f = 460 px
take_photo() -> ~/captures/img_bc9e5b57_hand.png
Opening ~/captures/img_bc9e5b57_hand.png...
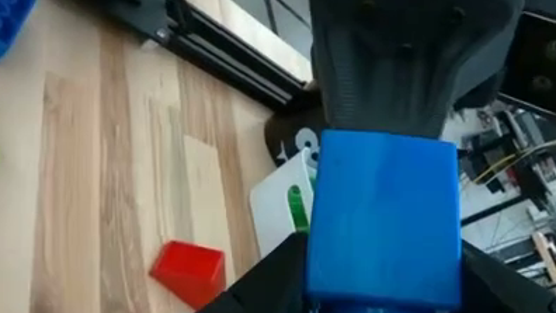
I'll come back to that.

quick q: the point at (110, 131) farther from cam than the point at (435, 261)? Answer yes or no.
Yes
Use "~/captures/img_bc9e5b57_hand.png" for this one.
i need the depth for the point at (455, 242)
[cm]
8.8 centimetres
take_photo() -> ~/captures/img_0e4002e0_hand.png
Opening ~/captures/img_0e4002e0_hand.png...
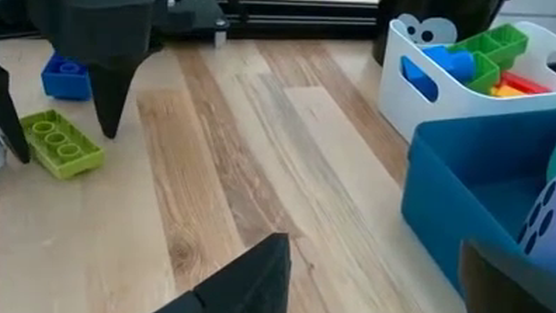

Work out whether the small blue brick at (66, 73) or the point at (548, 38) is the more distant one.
The point at (548, 38)
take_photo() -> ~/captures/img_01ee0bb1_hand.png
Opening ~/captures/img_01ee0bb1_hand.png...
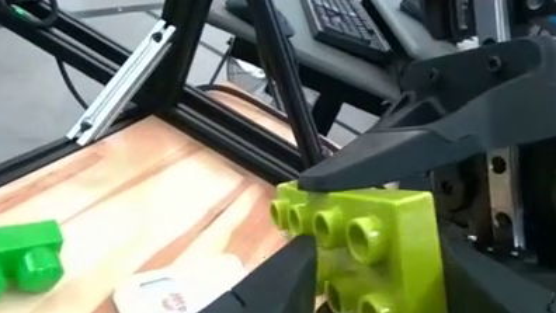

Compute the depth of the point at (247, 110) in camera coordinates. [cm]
62.5 centimetres
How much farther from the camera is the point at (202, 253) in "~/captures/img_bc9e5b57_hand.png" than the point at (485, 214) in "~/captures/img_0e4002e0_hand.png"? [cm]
13.5 centimetres
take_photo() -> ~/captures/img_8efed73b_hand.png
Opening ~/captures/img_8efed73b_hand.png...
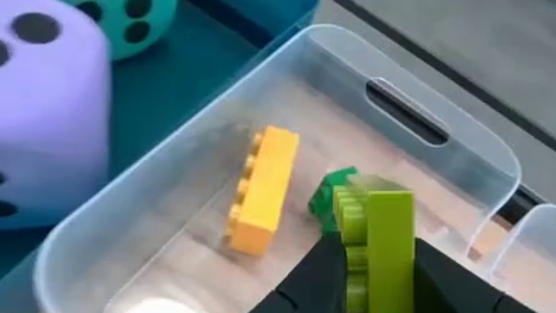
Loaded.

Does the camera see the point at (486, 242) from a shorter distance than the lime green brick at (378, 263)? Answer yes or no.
No
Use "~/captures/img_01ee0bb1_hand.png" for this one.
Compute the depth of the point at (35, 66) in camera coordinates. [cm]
181.4 centimetres
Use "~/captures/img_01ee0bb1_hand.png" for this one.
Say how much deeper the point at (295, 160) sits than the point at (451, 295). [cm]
46.2 centimetres
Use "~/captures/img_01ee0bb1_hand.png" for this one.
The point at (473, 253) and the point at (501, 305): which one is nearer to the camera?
The point at (501, 305)
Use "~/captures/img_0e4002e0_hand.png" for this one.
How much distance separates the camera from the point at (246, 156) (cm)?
35.6 centimetres
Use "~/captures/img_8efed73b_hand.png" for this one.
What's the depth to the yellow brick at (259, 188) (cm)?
23.7 centimetres
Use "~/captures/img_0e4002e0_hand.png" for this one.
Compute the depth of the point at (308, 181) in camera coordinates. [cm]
34.2 centimetres
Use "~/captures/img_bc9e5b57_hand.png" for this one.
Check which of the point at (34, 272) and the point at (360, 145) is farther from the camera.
The point at (34, 272)
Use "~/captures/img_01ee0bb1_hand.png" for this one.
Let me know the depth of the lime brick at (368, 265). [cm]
9.5 centimetres
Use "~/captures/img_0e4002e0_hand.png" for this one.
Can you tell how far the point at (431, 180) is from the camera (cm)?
27.6 centimetres
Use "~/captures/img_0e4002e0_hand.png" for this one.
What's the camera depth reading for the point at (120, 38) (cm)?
26.5 centimetres
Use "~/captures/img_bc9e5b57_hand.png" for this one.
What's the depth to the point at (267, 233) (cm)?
46.5 centimetres
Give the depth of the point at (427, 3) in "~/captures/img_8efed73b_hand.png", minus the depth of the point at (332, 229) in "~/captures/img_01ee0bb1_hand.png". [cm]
200.1 centimetres
